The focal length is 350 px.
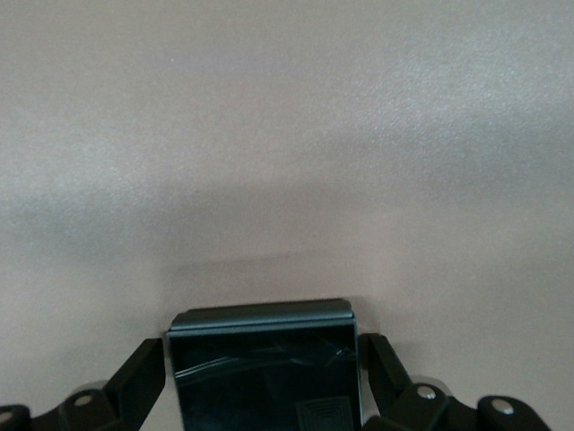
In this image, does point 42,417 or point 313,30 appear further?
point 313,30

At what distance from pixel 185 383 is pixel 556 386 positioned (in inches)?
5.90

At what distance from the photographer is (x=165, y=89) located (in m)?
0.13

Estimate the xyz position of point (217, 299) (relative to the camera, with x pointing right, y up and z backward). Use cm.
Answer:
(-3.0, -3.4, -14.3)

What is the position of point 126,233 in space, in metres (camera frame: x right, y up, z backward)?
(-0.066, -0.007, -0.140)

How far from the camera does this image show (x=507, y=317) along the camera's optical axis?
0.452ft

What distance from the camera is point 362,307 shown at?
0.14 meters

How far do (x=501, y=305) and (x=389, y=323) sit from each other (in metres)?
0.04

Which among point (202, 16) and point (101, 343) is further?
point (101, 343)

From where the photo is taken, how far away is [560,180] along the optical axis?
0.13 metres

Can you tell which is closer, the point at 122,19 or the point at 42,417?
the point at 42,417

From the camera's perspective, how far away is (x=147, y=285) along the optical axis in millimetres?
143

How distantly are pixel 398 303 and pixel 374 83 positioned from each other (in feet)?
0.28

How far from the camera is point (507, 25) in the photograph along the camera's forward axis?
122 millimetres

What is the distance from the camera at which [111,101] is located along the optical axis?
13.3 cm

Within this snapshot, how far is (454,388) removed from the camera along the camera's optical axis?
145mm

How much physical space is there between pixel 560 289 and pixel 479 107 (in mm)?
78

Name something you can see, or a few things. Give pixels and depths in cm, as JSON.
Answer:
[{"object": "phone", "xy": [265, 368], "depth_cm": 13.2}]
